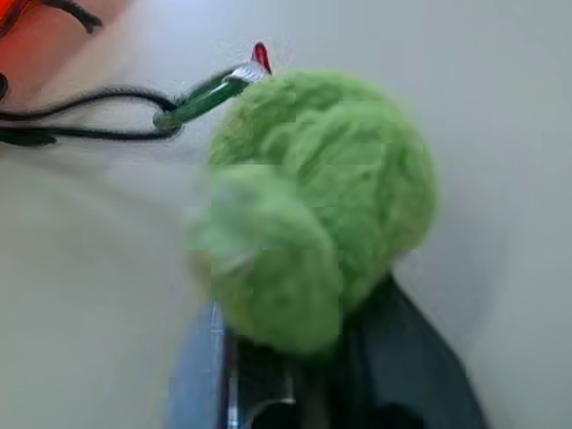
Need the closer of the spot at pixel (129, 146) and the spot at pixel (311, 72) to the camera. The spot at pixel (311, 72)
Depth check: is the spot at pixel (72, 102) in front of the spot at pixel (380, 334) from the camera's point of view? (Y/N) N
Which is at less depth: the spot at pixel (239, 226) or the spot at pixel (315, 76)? The spot at pixel (239, 226)
